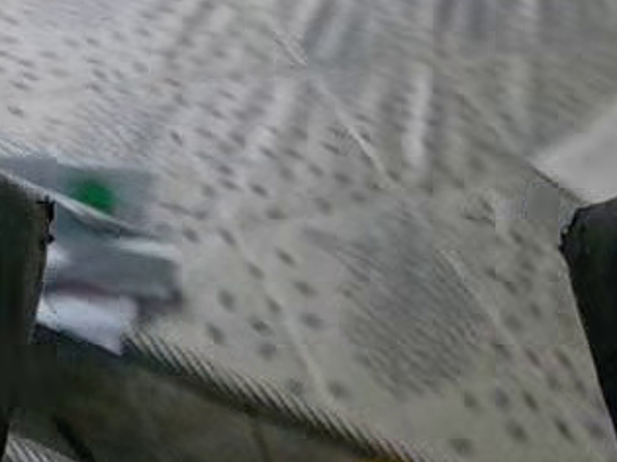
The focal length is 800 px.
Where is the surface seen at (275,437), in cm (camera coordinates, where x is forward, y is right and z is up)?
(31.0, -1.3, -7.9)

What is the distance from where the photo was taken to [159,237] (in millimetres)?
342

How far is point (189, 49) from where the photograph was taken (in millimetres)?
433

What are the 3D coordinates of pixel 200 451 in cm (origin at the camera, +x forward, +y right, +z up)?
(31.3, -4.2, -8.6)

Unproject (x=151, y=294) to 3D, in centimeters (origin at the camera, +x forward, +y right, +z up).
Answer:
(32.3, -6.4, -2.6)

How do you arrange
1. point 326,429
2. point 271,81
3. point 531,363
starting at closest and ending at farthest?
1. point 326,429
2. point 531,363
3. point 271,81

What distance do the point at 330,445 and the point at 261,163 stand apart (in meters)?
0.145

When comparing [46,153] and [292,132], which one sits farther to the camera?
[292,132]

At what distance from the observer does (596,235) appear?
0.328ft

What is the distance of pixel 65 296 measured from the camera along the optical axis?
302 mm

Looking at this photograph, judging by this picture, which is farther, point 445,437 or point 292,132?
point 292,132

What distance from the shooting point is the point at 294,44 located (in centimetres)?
46.5

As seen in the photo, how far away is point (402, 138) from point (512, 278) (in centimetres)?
9.9

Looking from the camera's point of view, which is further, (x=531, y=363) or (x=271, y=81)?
(x=271, y=81)

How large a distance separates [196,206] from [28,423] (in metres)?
0.117

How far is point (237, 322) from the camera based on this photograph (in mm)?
328

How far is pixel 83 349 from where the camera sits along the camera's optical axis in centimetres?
30.4

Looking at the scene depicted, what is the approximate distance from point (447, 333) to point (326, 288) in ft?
0.188

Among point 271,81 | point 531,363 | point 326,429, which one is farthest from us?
point 271,81

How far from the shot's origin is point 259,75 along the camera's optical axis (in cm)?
43.6

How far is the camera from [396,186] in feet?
1.346

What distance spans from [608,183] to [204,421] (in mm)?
265

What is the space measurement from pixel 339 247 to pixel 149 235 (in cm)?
8.9
